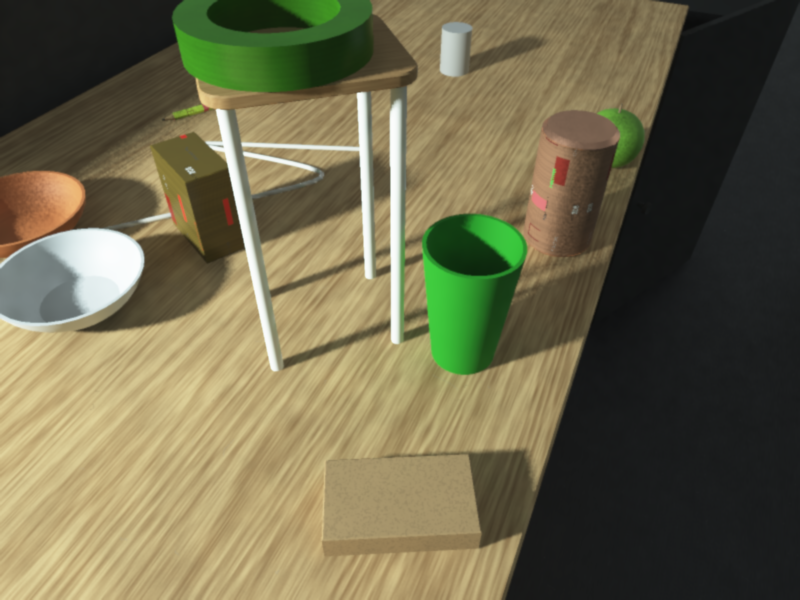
Distance of the bowl at (69, 280) from the lens?
=> 55.9 centimetres
What distance is the cylinder at (455, 48) from the camera at?
=> 86.1 centimetres
I'd like the distance from the camera to the point at (403, 450).
=> 43.6 centimetres
farther from camera: the point at (480, 371) or the point at (555, 569)?
=> the point at (555, 569)
